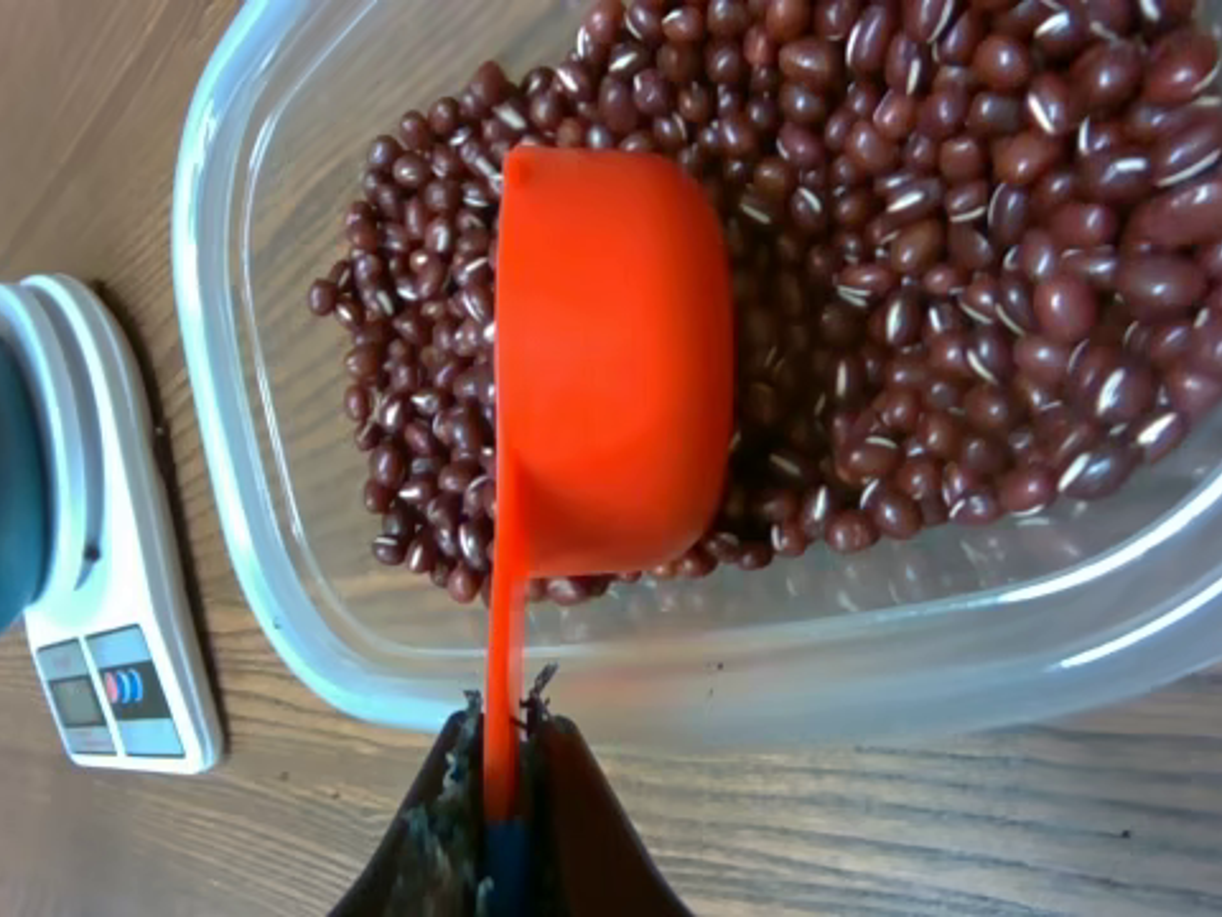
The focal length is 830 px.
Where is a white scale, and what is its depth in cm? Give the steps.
Location: (108, 615)
Edges: (32, 277), (143, 769)
Size in the image = sqrt((143 - 32)^2 + (769 - 277)^2) = 504 px
True size ≈ 21.3 cm
Distance from the camera = focal length * true size / size in the image = 830 * 21.3 / 504 = 35.1 cm
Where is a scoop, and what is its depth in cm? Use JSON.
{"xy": [609, 278], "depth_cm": 9.5}
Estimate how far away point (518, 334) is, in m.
0.094
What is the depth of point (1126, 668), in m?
0.122
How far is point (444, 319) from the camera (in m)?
0.141
